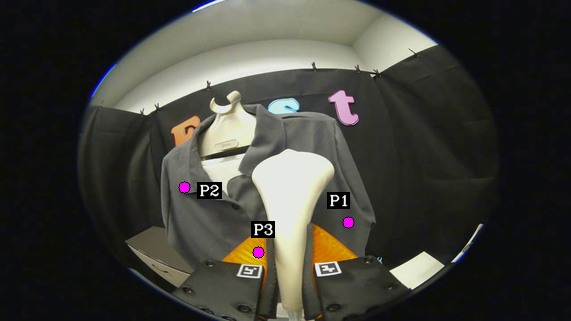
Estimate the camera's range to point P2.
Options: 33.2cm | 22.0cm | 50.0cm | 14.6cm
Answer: 22.0cm
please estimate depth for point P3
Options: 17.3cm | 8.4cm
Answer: 8.4cm
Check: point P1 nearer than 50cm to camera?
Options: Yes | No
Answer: Yes
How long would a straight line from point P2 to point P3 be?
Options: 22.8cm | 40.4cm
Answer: 22.8cm
